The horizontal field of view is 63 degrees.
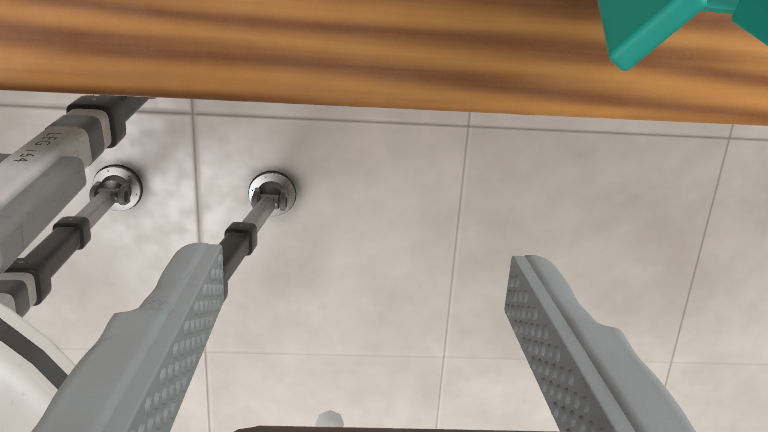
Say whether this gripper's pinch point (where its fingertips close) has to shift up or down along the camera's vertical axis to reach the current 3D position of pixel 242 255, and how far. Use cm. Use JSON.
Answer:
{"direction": "down", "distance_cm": 4.5}

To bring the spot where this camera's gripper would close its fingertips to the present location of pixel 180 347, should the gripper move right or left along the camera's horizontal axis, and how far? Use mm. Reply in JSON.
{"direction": "left", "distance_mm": 35}

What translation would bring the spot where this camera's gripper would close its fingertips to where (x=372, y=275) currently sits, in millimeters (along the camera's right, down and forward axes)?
(-21, 115, 1222)

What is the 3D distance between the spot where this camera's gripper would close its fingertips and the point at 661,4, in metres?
0.110

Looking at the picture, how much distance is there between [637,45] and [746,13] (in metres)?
0.146

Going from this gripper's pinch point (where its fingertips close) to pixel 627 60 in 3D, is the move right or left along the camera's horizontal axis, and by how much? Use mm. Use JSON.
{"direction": "right", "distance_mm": 74}

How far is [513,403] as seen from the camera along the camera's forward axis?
153.2cm

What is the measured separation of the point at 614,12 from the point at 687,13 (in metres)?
0.031

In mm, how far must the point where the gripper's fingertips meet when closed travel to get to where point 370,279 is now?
1231

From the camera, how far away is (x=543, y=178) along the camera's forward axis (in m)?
1.326

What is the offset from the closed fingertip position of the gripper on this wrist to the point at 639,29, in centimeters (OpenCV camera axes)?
(7.6, -6.9, 0.8)

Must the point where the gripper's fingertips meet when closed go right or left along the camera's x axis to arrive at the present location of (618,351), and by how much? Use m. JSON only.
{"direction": "right", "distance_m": 0.050}

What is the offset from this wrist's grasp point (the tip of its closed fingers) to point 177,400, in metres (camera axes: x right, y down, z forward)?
(-0.036, 0.020, -0.045)

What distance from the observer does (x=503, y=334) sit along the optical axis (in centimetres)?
146.0

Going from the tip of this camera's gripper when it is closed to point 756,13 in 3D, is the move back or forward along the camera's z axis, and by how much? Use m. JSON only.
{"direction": "forward", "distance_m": 0.108}

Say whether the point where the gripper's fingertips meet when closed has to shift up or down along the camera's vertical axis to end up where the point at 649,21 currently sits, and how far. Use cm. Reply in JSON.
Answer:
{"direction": "up", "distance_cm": 7.0}

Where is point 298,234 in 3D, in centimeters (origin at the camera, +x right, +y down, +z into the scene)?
(-18.3, 4.0, 134.6)

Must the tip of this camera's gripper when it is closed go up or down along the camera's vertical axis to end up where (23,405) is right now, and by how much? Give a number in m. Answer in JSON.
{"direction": "down", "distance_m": 0.088}

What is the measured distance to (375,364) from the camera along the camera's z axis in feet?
4.834
